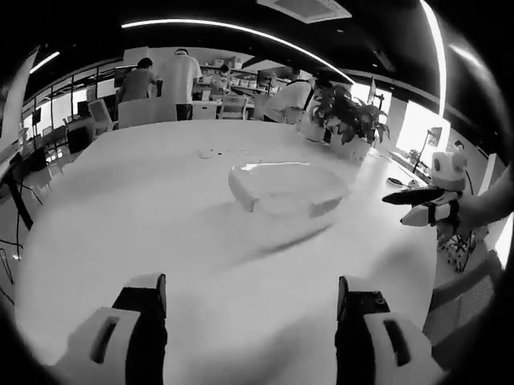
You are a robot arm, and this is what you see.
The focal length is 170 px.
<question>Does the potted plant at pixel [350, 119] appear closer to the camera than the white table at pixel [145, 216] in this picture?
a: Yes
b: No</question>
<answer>b: No</answer>
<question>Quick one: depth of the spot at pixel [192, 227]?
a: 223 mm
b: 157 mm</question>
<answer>a: 223 mm</answer>
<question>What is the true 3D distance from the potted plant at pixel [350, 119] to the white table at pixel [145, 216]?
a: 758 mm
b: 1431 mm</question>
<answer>a: 758 mm</answer>
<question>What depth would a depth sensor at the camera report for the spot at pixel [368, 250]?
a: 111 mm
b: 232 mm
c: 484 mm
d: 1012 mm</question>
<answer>b: 232 mm</answer>
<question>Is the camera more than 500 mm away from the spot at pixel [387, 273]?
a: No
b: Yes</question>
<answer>a: No</answer>
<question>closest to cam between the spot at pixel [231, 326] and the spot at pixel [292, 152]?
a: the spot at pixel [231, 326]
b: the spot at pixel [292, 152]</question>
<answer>a: the spot at pixel [231, 326]</answer>
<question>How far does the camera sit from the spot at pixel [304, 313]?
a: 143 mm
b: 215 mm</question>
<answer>a: 143 mm</answer>
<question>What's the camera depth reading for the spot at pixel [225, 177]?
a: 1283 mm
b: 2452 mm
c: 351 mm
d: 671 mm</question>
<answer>c: 351 mm</answer>
